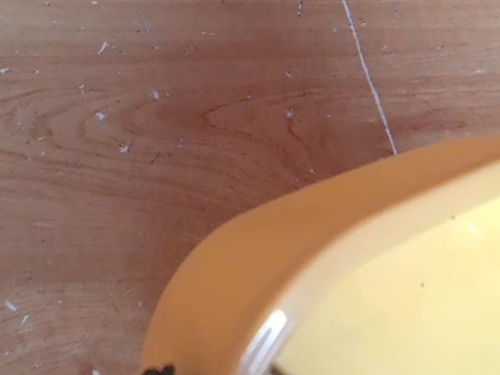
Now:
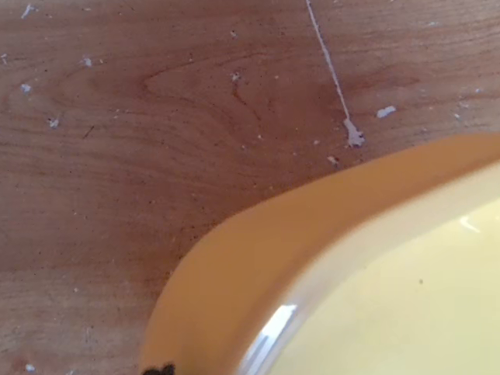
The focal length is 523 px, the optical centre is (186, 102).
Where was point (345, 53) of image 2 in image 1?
[393, 96]
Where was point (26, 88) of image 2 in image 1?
[100, 116]
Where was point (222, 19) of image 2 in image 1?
[278, 60]
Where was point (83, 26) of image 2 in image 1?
[152, 63]
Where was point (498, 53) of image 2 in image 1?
out of view
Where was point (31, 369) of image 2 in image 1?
out of view
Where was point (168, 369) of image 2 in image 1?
on the gripper
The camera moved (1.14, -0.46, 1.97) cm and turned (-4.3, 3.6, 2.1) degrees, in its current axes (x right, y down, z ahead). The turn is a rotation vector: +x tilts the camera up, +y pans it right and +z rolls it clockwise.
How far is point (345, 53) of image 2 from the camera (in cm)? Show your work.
Same point in image 1: (393, 96)
Lens distortion: small
Without the rotation = (393, 96) rotated by (4.3, -3.6, -2.1) degrees = (356, 50)
Shift in x = 356 - 345 = 11 px
Pixels from centre = 356 - 186 = 170 px
Depth = (focal length * move right - pixels from centre * move ahead) / shift = (523 * 1.14 - 170 * 1.97) / 11 = (596.22 - 334.9) / 11 = 261.32 / 11 = 23.8 cm
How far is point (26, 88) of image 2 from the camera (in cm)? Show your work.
Same point in image 1: (100, 116)
Lens distortion: small
Without the rotation = (100, 116) rotated by (4.3, -3.6, -2.1) degrees = (66, 80)
Shift in x = 66 - 26 = 40 px
Pixels from centre = 66 - 186 = -120 px
Depth = (focal length * move right - pixels from centre * move ahead) / shift = (523 * 1.14 - (-120) * 1.97) / 40 = (596.22 - (-236.4)) / 40 = 832.62 / 40 = 20.8 cm
